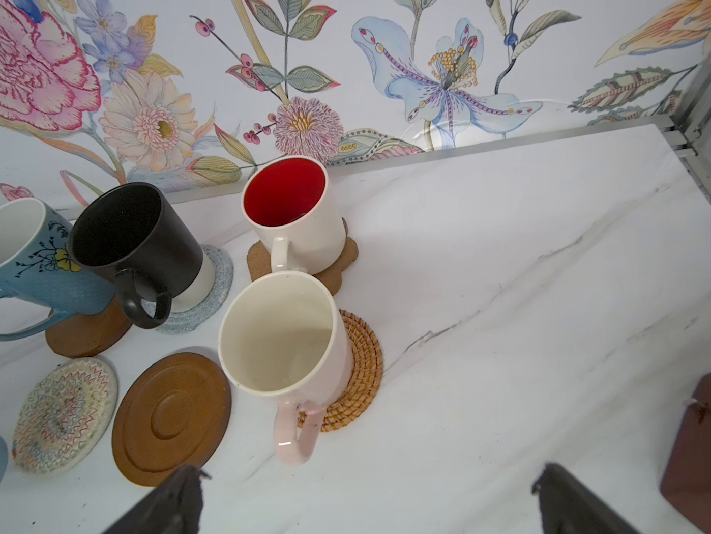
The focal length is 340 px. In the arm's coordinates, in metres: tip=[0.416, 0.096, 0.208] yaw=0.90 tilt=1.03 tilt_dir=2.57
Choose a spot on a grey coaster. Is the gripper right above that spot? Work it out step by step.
Grey coaster: at (183, 321)
Going straight down, the gripper lands at: (409, 511)
Error right in the image ≈ -0.229 m
Error up in the image ≈ 0.159 m
Image right, in the arm's axes = (cos(yaw), sin(yaw)) = (cos(0.90), sin(0.90)) = (0.622, 0.783)
Image up, in the arm's axes = (-sin(yaw), cos(yaw)) = (-0.783, 0.622)
Move = error right · image right + error up · image up = -0.229 · (0.622, 0.783) + 0.159 · (-0.783, 0.622) = (-0.267, -0.080) m
Target = tip + move = (0.416, 0.096) + (-0.267, -0.080) = (0.149, 0.016) m
Distance to move = √((-0.267)² + (-0.080)²) = 0.279 m
Lined up (within 0.02 m)? 0.279 ≥ 0.02, so no
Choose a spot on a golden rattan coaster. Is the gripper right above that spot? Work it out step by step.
Golden rattan coaster: at (353, 403)
Going straight down, the gripper lands at: (409, 511)
Error right in the image ≈ -0.044 m
Error up in the image ≈ 0.073 m
Image right, in the arm's axes = (cos(yaw), sin(yaw)) = (cos(0.90), sin(0.90)) = (0.622, 0.783)
Image up, in the arm's axes = (-sin(yaw), cos(yaw)) = (-0.783, 0.622)
Move = error right · image right + error up · image up = -0.044 · (0.622, 0.783) + 0.073 · (-0.783, 0.622) = (-0.085, 0.011) m
Target = tip + move = (0.416, 0.096) + (-0.085, 0.011) = (0.331, 0.107) m
Distance to move = √((-0.085)² + 0.011²) = 0.086 m
Lined up (within 0.02 m)? 0.086 ≥ 0.02, so no
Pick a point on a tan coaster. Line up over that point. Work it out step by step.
Tan coaster: at (258, 263)
Going straight down, the gripper lands at: (409, 511)
Error right in the image ≈ -0.156 m
Error up in the image ≈ 0.219 m
Image right, in the arm's axes = (cos(yaw), sin(yaw)) = (cos(0.90), sin(0.90)) = (0.622, 0.783)
Image up, in the arm's axes = (-sin(yaw), cos(yaw)) = (-0.783, 0.622)
Move = error right · image right + error up · image up = -0.156 · (0.622, 0.783) + 0.219 · (-0.783, 0.622) = (-0.269, 0.014) m
Target = tip + move = (0.416, 0.096) + (-0.269, 0.014) = (0.147, 0.110) m
Distance to move = √((-0.269)² + 0.014²) = 0.269 m
Lined up already (within 0.02 m)? 0.269 ≥ 0.02, so no
